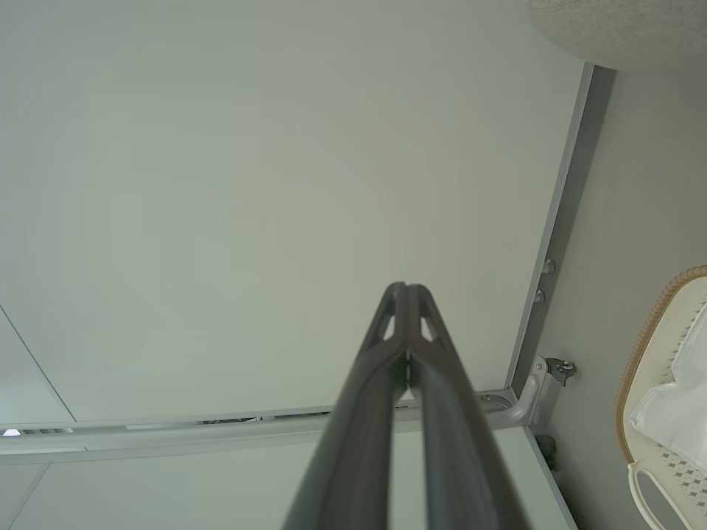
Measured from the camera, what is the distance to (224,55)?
1.920 ft

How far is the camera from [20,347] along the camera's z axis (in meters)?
0.789

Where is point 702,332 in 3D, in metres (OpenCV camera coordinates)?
(0.410, 0.077, 0.363)

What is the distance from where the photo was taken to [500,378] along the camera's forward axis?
3.202 ft

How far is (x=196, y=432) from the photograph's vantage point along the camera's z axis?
0.913 m

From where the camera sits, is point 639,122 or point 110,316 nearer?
point 639,122

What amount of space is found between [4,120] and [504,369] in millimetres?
1152

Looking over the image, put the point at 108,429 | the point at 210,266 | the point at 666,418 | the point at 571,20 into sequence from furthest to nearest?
the point at 108,429 > the point at 210,266 > the point at 666,418 > the point at 571,20

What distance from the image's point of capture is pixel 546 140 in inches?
26.36

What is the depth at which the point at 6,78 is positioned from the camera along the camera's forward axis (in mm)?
575

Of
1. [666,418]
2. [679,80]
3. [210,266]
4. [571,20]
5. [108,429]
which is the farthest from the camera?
[108,429]

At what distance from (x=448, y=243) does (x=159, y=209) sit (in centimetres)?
55.7

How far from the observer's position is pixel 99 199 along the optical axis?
667 mm

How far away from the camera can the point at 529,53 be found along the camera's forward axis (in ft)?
1.983

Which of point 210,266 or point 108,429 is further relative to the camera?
point 108,429

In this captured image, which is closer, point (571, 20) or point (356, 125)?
point (571, 20)

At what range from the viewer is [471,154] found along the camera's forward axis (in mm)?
687

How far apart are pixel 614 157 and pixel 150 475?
1229mm

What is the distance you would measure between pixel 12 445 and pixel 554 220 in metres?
1.378

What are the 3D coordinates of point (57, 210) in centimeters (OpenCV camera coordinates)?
(-51.0, -9.4, 67.1)

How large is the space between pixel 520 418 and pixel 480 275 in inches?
16.25

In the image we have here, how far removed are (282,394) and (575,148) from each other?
2.877 ft

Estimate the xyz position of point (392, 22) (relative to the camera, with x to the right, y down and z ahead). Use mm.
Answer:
(64, -386, 590)
